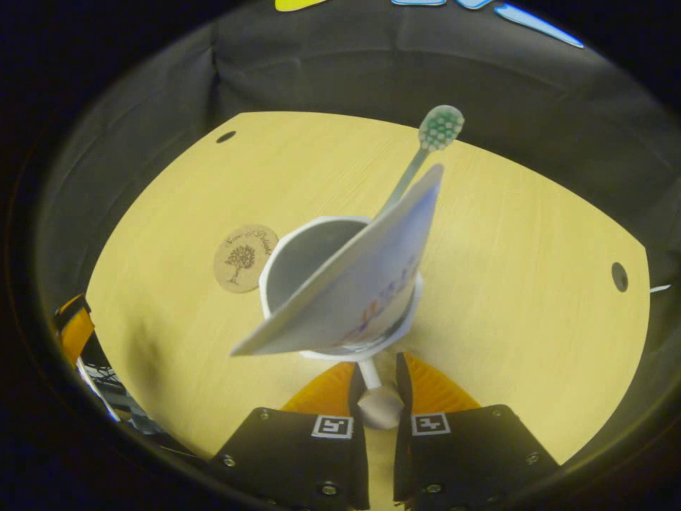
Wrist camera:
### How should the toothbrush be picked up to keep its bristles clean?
Grip the handle, not the bristles

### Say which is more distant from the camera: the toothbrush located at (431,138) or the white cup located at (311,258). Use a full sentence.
Of the toothbrush located at (431,138) and the white cup located at (311,258), the one with the larger depth is the white cup.

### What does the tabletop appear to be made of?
Pale wood or wood laminate

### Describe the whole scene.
A gripper with two black and orange fingers is over a pale table, near a white cup with a toothbrush and a toothpaste-like tube sticking out of it. A round coaster printed with a tree lies on the table, and dark fabric surrounds the area.

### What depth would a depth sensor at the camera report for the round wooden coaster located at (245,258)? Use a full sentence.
The image puts the round wooden coaster located at (245,258) at a depth of 26.7 cm.

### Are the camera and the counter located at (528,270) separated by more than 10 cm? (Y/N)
Y

